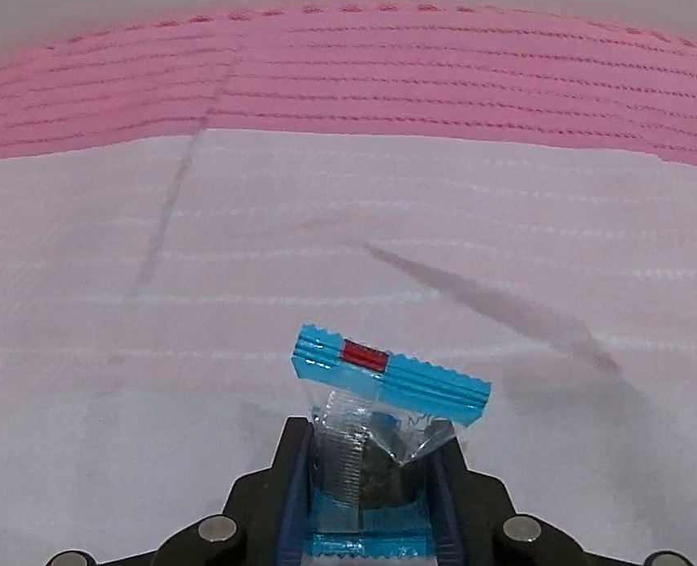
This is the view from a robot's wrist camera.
(1) Is the surface at column 279, row 476 nearer the camera than the surface at column 72, row 173, or is it the reverse?
1: the surface at column 279, row 476 2: the surface at column 72, row 173
Solution: 1
(2) Is the surface at column 261, row 60 less than 14 centimeters from the camera?
1: No 2: Yes
Solution: 1
(3) Find the distance between the surface at column 216, row 490 and the camera.
1: 26.2 centimeters 2: 12.3 centimeters 3: 5.7 centimeters 4: 55.9 centimeters
Solution: 2
(4) Which is closer: the surface at column 21, row 183, the surface at column 287, row 19?
1: the surface at column 21, row 183 2: the surface at column 287, row 19
Solution: 1
(5) From the camera, how far is the surface at column 538, row 28?
1: 26.7 centimeters 2: 8.0 centimeters 3: 14.6 centimeters 4: 48.7 centimeters
Solution: 1
(6) Estimate the true distance between the surface at column 287, row 19 and the surface at column 21, row 183.
1: 32.7 centimeters 2: 10.7 centimeters 3: 18.7 centimeters
Solution: 3
